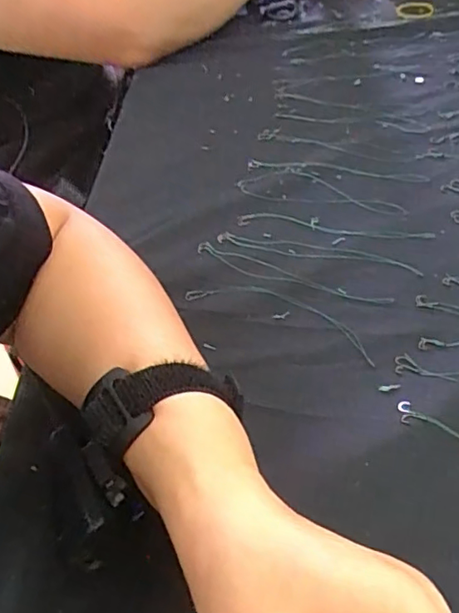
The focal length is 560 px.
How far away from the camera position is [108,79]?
0.671 metres

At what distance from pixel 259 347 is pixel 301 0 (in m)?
0.559

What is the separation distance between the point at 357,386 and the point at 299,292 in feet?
0.286

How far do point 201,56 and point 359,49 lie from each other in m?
0.173

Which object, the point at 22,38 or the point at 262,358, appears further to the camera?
the point at 22,38

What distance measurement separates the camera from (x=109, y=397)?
24.9 cm

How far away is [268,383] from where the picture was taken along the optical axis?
33.5 centimetres

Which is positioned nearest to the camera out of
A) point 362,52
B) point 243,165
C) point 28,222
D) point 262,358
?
point 28,222

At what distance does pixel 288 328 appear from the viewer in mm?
367

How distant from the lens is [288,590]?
0.163 m

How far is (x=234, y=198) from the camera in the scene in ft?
1.552

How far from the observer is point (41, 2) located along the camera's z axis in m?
0.643

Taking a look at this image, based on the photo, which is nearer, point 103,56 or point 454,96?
point 454,96

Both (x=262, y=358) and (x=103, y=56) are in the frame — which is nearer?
(x=262, y=358)

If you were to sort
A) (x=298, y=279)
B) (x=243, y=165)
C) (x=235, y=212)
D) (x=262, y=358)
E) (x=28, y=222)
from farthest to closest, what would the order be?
(x=243, y=165) > (x=235, y=212) > (x=298, y=279) > (x=262, y=358) > (x=28, y=222)

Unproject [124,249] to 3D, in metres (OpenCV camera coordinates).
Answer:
(-0.058, -0.030, 0.336)

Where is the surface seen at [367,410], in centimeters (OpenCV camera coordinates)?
(7.8, 5.9, 30.7)

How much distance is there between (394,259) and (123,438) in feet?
0.789

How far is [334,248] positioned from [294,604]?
290 millimetres

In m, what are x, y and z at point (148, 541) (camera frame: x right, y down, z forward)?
(-0.038, 0.112, 0.262)

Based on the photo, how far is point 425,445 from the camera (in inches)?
11.03

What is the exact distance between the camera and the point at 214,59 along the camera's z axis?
0.651m

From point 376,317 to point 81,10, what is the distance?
1.607 feet
